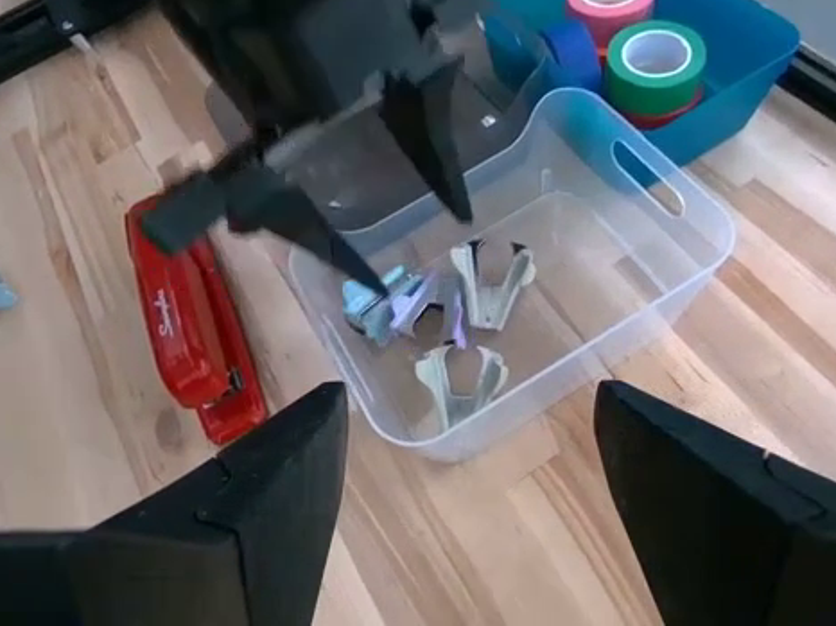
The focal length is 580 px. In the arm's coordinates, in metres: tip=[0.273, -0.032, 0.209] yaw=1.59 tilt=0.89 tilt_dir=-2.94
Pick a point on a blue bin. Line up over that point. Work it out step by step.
Blue bin: at (750, 36)
Where the gripper would land: (540, 543)
Gap right in the image ≈ 0.163 m
Gap up in the image ≈ 0.286 m
Image right, in the arm's axes = (cos(yaw), sin(yaw)) = (cos(1.59), sin(1.59)) = (-0.019, 1.000)
Image up, in the arm's axes = (-sin(yaw), cos(yaw)) = (-1.000, -0.019)
Move = gap right * image right + gap up * image up = 0.163 * (-0.019, 1.000) + 0.286 * (-1.000, -0.019) = (-0.289, 0.158) m
Target = tip + move = (0.273, -0.032) + (-0.289, 0.158) = (-0.016, 0.126) m
Length of the move = sqrt((-0.289)^2 + 0.158^2) = 0.329 m
Lined up already (within 0.02 m)? 0.329 >= 0.02, so no
